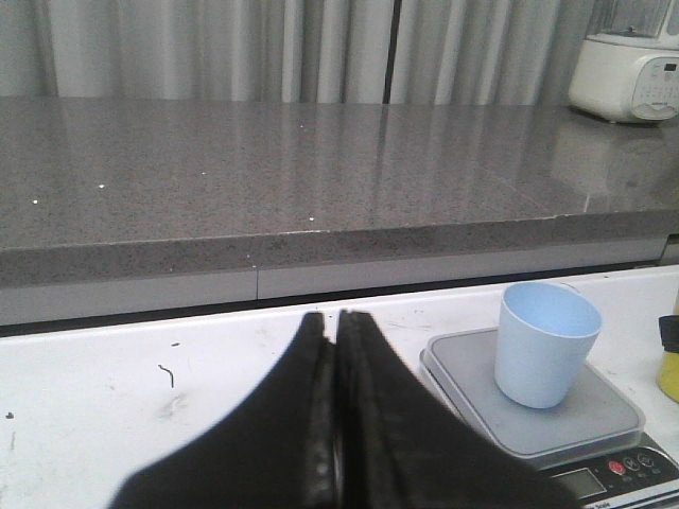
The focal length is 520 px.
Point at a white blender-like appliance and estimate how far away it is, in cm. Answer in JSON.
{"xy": [626, 76], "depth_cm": 112.8}
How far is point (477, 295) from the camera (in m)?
0.66
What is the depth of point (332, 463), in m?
0.07
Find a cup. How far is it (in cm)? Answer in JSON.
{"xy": [536, 360], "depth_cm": 39.9}
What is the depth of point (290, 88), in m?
1.16
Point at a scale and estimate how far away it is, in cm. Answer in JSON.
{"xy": [588, 442], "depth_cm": 40.2}
